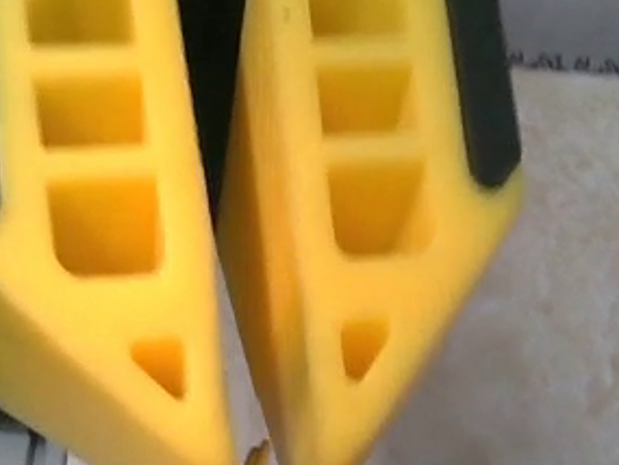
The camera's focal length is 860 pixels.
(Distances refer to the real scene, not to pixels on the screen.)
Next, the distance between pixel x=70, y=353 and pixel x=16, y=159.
Straight line: 0.8 inches.
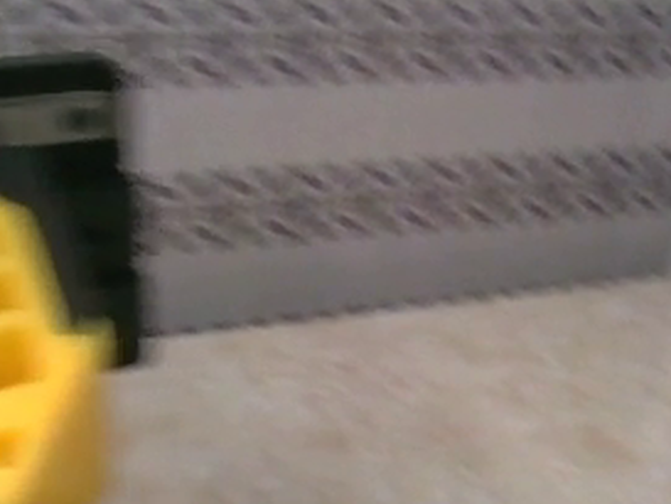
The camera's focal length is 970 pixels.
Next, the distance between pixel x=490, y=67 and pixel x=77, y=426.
Straight line: 28.2 inches.
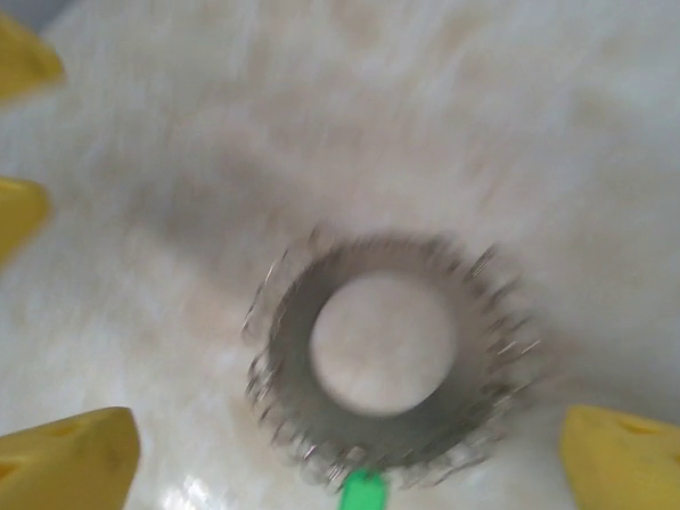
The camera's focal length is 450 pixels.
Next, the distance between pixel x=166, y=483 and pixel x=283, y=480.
Straight line: 2.9 inches.
